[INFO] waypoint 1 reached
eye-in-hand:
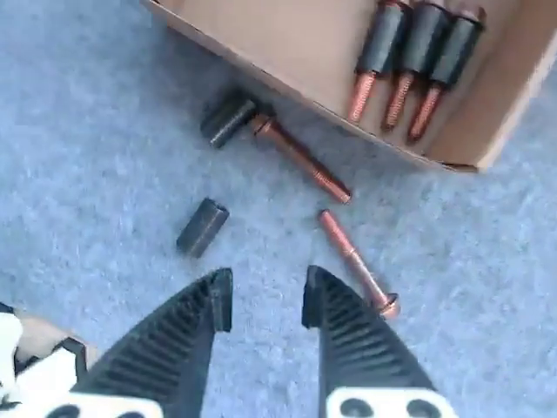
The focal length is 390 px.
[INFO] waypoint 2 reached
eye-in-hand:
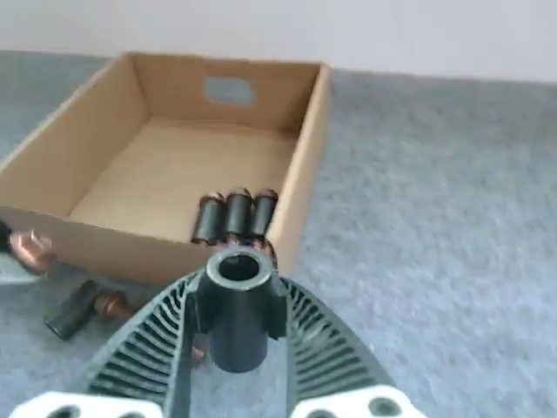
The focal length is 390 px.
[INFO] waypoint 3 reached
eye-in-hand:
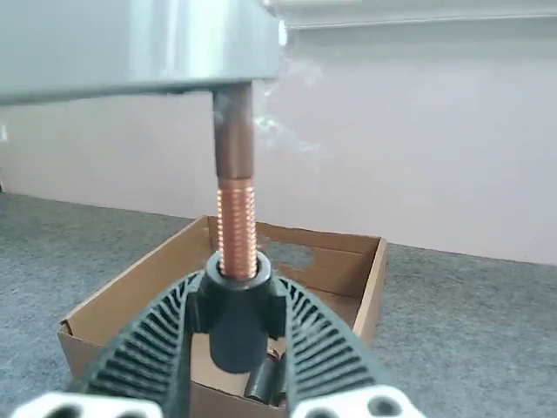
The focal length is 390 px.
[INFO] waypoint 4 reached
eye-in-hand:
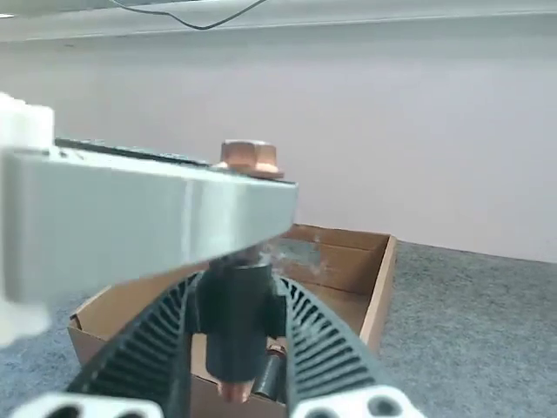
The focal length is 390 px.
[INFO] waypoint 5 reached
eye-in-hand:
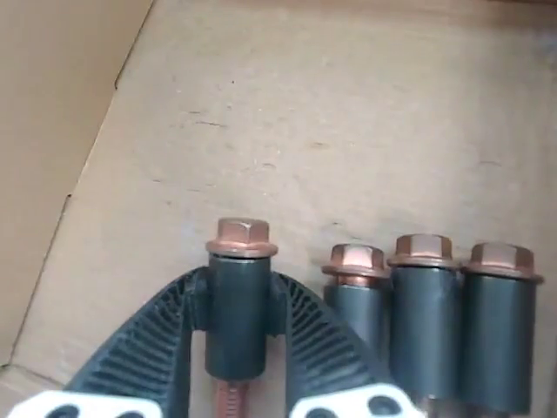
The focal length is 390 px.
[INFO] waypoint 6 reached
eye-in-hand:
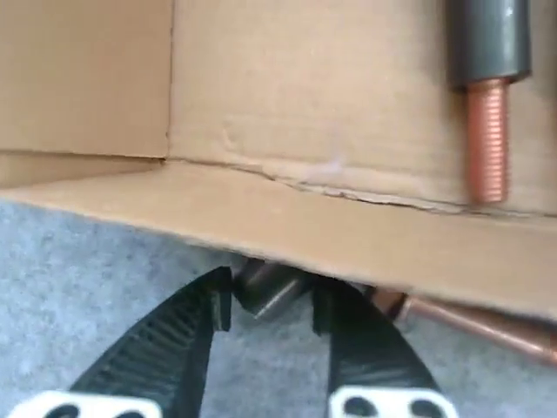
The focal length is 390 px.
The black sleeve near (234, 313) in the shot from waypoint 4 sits 10.8 cm from the camera.
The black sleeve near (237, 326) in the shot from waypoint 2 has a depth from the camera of 11.3 cm.
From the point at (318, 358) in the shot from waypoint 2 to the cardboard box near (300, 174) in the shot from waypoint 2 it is 15.8 cm.
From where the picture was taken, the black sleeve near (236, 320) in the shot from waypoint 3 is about 10.8 cm away.
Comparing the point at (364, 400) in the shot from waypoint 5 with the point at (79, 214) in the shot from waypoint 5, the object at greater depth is the point at (79, 214) in the shot from waypoint 5.
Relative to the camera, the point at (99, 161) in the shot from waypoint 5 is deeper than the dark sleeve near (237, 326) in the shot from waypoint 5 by 6.9 cm.
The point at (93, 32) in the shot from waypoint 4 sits 51.0 cm from the camera.
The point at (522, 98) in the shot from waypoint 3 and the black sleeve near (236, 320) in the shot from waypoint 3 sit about 36.9 cm from each other.
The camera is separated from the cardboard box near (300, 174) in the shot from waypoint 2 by 23.8 cm.
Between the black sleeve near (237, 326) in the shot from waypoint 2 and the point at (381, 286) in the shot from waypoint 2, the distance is 15.6 cm.
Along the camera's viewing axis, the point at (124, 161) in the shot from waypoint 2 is 35.2 cm out.
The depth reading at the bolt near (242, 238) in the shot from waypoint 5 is 11.5 cm.
